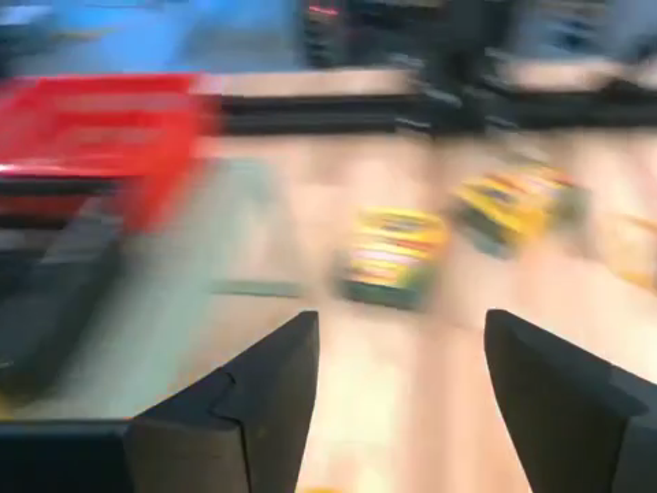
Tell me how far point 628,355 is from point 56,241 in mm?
397

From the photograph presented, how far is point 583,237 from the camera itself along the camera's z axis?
401 mm

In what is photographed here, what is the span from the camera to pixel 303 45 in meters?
2.293

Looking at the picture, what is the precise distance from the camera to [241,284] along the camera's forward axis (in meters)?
0.430

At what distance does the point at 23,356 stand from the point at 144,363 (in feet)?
0.161

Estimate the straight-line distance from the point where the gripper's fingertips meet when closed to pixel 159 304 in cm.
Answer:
17.3

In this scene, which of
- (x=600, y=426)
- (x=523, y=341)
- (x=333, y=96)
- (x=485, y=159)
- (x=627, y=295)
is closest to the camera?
(x=600, y=426)

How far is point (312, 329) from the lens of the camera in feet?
0.309

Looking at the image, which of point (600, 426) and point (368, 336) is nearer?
point (600, 426)

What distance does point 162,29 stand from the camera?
3.416 metres

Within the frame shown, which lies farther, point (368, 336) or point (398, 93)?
point (398, 93)

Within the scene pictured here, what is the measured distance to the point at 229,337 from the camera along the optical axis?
1.278 feet

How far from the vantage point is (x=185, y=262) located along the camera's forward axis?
26.2 cm

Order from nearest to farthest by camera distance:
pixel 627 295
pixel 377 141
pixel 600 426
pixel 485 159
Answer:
1. pixel 600 426
2. pixel 627 295
3. pixel 485 159
4. pixel 377 141

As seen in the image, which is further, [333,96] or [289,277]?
[333,96]

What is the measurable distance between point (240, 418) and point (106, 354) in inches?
7.63

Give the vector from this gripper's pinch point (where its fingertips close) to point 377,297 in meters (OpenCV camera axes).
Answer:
(0.023, 0.024, 0.272)

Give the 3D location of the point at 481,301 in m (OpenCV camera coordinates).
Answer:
(0.132, 0.048, 0.372)

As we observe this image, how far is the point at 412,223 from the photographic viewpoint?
1.350 ft

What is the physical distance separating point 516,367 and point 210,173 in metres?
0.274

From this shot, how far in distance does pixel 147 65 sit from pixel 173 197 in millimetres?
3133

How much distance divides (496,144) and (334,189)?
20.5 centimetres

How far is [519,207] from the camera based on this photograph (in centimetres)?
40.5

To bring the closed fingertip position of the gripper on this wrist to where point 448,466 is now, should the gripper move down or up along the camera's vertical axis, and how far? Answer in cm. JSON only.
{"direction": "down", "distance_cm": 12.6}

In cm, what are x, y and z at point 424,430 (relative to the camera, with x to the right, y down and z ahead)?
(6.8, 12.9, 30.5)

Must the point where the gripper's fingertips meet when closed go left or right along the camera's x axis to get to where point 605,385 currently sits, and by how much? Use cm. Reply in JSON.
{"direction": "right", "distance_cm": 2.2}

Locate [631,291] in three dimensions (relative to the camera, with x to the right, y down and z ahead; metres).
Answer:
(0.257, 0.038, 0.352)
